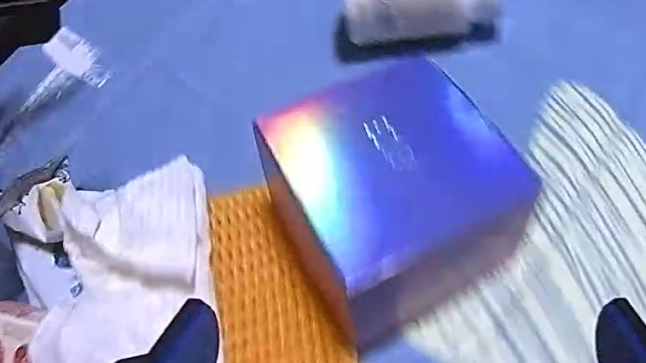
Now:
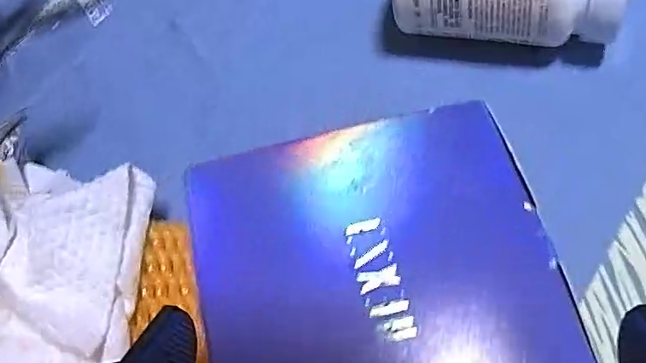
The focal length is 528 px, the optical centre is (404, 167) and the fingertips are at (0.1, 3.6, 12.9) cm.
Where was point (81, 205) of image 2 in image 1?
[158, 181]
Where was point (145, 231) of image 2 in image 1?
[205, 199]
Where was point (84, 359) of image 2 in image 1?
[181, 289]
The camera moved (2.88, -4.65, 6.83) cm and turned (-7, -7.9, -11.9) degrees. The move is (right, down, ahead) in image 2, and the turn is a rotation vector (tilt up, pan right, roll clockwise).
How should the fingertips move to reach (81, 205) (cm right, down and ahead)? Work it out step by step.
In image 1: (158, 181)
Lens distortion: too large to triangulate
Depth ≈ 13.6 cm
Right of the camera ≈ -9.7 cm
Down from the camera ≈ 1.2 cm
Offset = (right, down, depth) - fingertips = (-9.7, 1.2, 13.6) - (0.1, 3.6, 12.9) = (-9.8, -2.4, 0.7) cm
Would closing now pinch that exact spot? no
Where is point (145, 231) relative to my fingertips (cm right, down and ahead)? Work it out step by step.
In image 1: (205, 199)
Lens distortion: too large to triangulate
Depth ≈ 14.8 cm
Right of the camera ≈ -8.0 cm
Down from the camera ≈ 2.0 cm
Offset = (right, down, depth) - fingertips = (-8.0, 2.0, 14.8) - (0.1, 3.6, 12.9) = (-8.1, -1.6, 1.9) cm
Would closing now pinch that exact spot? no
